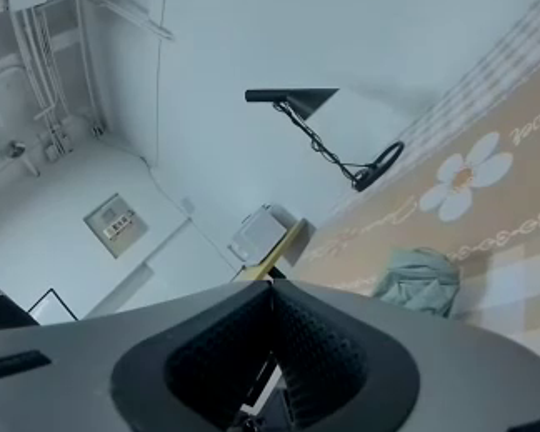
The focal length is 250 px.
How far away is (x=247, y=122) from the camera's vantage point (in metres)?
1.341

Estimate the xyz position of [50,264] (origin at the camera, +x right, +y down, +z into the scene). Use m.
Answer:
(-2.070, 0.565, 2.021)

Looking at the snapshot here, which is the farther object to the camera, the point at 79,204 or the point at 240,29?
the point at 79,204

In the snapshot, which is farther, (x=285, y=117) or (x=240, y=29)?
(x=285, y=117)

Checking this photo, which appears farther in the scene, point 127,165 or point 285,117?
point 127,165

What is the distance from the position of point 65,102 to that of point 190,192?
1579mm

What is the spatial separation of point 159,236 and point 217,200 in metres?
0.852

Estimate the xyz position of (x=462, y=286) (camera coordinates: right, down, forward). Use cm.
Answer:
(20.3, 8.4, 23.6)

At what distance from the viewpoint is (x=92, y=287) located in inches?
83.88

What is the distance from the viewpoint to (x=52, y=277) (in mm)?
1996

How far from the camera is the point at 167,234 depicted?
256.2 centimetres

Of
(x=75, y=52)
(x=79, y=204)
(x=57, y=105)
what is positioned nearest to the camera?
(x=75, y=52)

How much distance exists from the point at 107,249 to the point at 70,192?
0.739 meters

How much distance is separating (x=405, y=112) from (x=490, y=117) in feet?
1.759

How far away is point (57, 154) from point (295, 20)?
2.865 metres

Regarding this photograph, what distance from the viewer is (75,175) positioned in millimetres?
2335

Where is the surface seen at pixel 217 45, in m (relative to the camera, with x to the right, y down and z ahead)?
(-0.274, -0.847, 1.068)

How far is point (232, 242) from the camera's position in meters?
1.640

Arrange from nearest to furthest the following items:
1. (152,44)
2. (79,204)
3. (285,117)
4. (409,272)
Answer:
(409,272)
(285,117)
(152,44)
(79,204)

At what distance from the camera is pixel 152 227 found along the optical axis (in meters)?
2.525

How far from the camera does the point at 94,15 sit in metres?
1.390

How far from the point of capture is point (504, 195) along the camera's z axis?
24.2 centimetres

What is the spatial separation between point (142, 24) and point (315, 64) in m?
1.176
